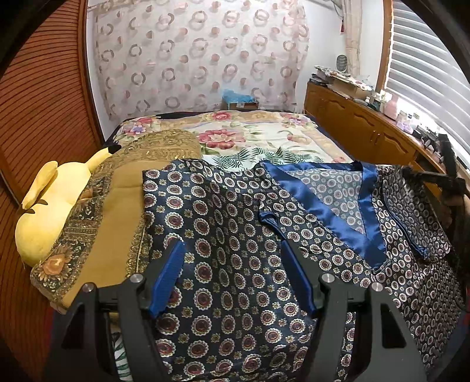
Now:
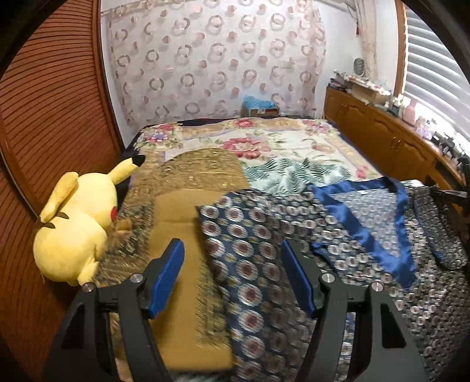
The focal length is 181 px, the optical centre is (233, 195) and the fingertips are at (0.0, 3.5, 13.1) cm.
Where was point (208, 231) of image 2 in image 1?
[148, 189]
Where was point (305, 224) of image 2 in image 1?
[254, 196]
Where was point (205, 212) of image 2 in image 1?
[147, 173]
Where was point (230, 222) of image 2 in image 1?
[170, 183]
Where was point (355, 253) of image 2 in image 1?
[310, 226]
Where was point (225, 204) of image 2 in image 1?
[170, 169]
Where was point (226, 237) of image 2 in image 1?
[163, 193]
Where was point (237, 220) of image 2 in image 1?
[177, 181]
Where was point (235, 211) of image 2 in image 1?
[177, 174]
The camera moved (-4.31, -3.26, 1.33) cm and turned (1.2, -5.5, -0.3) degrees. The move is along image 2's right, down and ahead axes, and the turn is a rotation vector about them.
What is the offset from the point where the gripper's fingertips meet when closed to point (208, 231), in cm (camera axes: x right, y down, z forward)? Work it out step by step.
Same point in image 1: (148, 189)
Lens distortion: too large to triangulate
Depth ~ 14.5 cm
Right of the camera = (x - centre x) * depth / focal length = (208 - 233) * 14.5 / 181 = -2.0 cm
Down from the camera = (y - centre y) * depth / focal length = (231 - 195) * 14.5 / 181 = 2.9 cm
From the fingertips = (right, down, depth) - fingertips = (-2.0, 2.9, 14.5) - (0.0, 3.5, 13.1) = (-2.0, -0.6, 1.4) cm
Between the fingers? no
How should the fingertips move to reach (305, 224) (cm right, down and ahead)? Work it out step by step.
Same point in image 1: (254, 196)
Lens distortion: too large to triangulate
Depth ~ 22.9 cm
Right of the camera ~ 9.7 cm
Down from the camera ~ 3.9 cm
From the fingertips = (right, down, depth) - fingertips = (9.7, 3.9, 22.9) - (0.0, 3.5, 13.1) = (9.7, 0.4, 9.8) cm
Between the fingers? no
